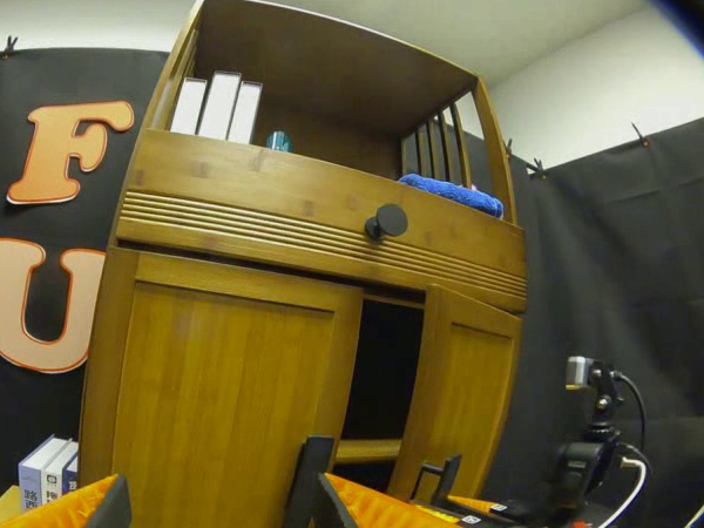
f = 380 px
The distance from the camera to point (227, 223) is 35.7 centimeters.
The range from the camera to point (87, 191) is 63.7 centimeters.
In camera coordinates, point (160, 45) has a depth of 84.6 centimeters.
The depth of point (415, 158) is 94.3 centimeters.
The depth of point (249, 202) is 37.4 centimeters.
